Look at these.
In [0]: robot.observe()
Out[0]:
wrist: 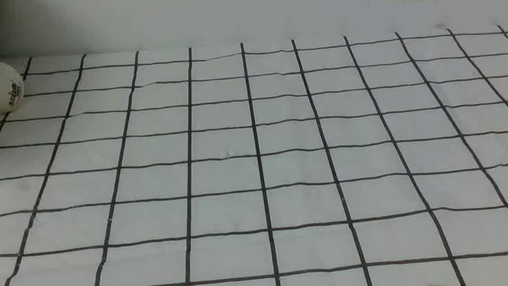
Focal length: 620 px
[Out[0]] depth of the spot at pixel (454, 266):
0.329 metres
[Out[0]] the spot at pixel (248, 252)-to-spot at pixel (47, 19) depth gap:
0.225 metres
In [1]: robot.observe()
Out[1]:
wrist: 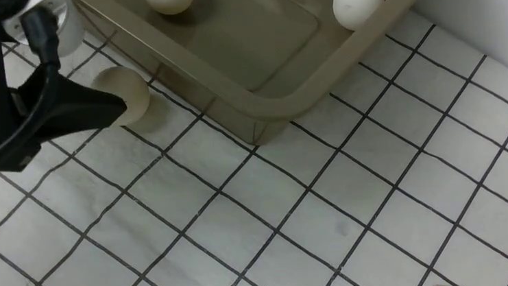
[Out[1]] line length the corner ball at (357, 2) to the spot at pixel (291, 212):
0.174 metres
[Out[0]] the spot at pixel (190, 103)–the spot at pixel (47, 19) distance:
0.174 metres
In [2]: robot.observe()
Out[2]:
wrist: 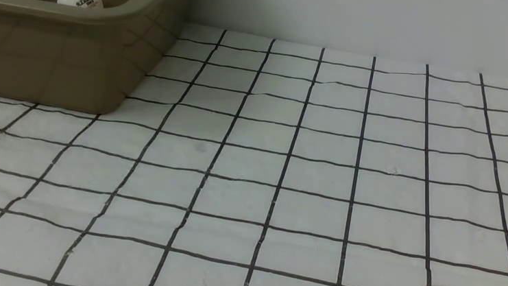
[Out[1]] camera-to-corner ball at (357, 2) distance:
0.479 metres
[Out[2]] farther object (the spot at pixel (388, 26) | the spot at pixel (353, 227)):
The spot at pixel (388, 26)
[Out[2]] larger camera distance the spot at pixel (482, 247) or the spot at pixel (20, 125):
The spot at pixel (20, 125)
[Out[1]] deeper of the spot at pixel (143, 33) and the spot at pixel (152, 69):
The spot at pixel (152, 69)
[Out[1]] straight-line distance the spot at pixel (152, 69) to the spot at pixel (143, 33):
0.079 metres
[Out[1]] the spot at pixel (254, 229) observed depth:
0.409 metres
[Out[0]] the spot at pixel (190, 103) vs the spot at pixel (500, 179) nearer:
The spot at pixel (500, 179)
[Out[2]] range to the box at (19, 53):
0.433 metres
